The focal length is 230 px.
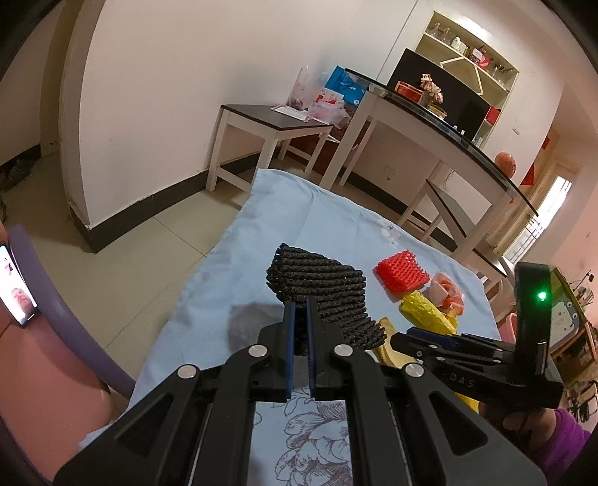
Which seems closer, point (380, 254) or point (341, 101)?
point (380, 254)

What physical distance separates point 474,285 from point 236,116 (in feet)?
3.30

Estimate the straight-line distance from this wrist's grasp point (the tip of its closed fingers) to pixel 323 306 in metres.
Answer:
0.03

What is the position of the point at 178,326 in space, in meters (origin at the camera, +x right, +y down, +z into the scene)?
(-0.090, 0.059, 0.146)

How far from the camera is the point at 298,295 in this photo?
14.2cm

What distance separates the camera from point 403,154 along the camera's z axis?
5.414 feet

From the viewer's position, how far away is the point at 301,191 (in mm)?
357

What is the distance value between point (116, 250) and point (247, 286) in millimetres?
751

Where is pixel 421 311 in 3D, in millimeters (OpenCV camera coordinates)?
(152, 82, 252)

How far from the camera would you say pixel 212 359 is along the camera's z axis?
14.0cm

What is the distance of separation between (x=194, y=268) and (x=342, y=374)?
2.549ft

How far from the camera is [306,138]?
5.479ft

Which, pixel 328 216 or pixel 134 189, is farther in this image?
pixel 134 189

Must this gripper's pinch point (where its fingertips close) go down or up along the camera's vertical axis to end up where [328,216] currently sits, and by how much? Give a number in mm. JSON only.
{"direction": "up", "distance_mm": 81}

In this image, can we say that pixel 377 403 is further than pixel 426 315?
No

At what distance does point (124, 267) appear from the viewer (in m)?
0.61

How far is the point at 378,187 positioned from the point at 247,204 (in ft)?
5.85

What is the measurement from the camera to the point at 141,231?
742 millimetres

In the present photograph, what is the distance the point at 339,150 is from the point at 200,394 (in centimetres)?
78.7

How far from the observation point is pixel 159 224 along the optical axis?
2.656 ft

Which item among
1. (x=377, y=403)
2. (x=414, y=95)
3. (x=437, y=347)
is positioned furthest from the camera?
(x=414, y=95)

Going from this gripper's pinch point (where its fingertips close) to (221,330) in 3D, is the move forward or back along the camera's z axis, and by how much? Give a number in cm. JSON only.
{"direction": "forward", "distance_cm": 3.0}

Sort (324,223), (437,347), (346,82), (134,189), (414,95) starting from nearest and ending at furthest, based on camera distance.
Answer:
(437,347) → (324,223) → (134,189) → (414,95) → (346,82)

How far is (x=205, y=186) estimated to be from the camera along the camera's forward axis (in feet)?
3.53

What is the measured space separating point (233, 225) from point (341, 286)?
0.14 m

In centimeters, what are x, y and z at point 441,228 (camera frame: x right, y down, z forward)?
(132.5, -17.0, 185.4)

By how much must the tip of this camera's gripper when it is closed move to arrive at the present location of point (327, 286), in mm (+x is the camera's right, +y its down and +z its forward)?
(20, -6, 31)
